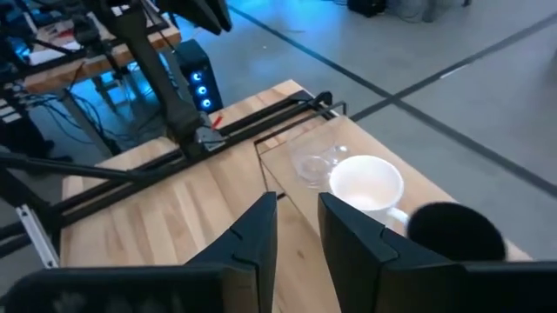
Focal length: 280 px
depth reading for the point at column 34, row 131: 1.7 m
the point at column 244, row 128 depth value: 0.8 m
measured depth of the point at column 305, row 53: 3.1 m
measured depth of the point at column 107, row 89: 2.7 m
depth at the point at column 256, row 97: 1.0 m
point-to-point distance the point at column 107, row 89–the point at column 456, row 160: 3.0 m
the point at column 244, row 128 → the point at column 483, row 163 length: 1.6 m
